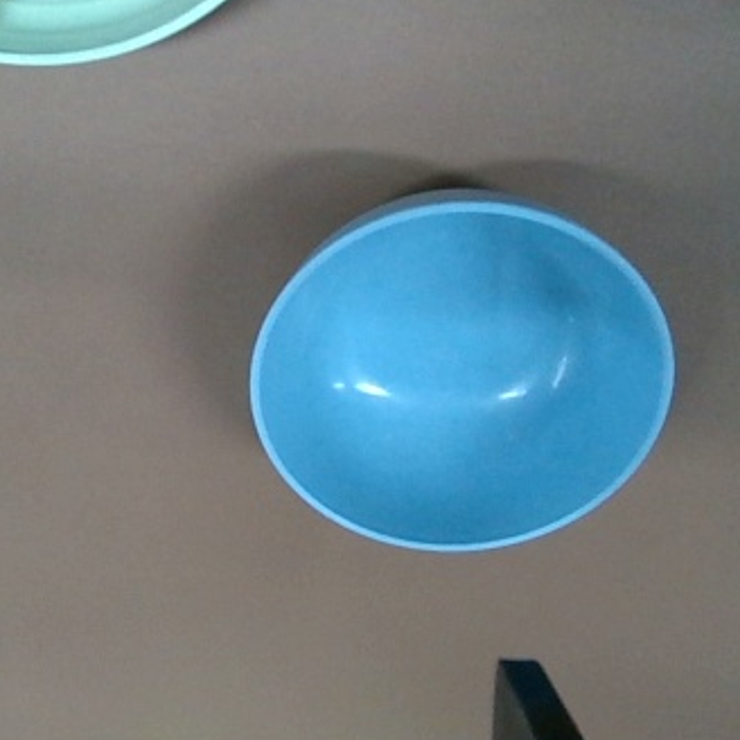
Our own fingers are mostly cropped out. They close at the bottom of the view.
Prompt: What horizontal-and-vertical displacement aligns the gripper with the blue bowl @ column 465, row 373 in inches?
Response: right 3.0 and up 1.9

